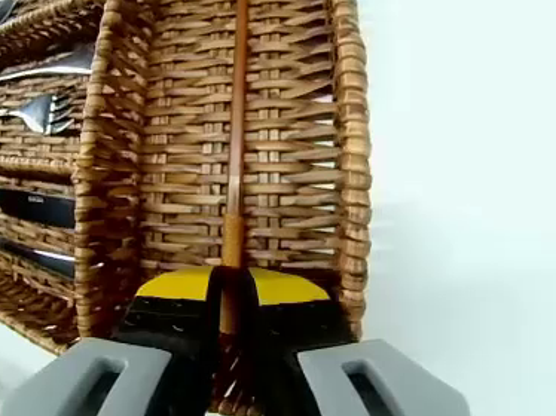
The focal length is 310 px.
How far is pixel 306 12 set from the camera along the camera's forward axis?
0.127 metres

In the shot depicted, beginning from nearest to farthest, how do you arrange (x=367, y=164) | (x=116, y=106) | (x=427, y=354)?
(x=367, y=164), (x=116, y=106), (x=427, y=354)

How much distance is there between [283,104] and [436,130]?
72mm

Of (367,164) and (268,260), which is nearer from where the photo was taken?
(367,164)

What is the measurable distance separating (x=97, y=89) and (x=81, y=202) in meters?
0.044

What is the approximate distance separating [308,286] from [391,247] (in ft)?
0.166

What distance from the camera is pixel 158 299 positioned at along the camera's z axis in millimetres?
86

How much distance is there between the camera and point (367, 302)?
136mm

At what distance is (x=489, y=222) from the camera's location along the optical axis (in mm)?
127

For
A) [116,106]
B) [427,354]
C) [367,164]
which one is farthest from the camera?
[427,354]

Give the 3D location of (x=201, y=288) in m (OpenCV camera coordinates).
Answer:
(-0.023, 0.027, 0.097)

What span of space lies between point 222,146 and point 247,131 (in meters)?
0.013

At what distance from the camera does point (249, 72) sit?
0.132 metres

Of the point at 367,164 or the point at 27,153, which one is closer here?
the point at 367,164

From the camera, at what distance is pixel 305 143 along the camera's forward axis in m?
0.130

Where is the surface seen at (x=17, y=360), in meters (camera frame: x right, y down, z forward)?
(-0.196, 0.145, 0.170)

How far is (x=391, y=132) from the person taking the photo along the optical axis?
13.2cm

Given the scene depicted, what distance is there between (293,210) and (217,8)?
10.6 centimetres

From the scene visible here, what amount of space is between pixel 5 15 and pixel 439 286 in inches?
14.11

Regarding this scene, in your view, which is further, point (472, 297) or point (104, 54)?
point (472, 297)

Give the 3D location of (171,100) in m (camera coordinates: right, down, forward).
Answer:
(-0.050, -0.050, 0.137)

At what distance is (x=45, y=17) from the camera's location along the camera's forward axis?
0.360 ft

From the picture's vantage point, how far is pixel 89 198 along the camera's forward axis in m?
0.101
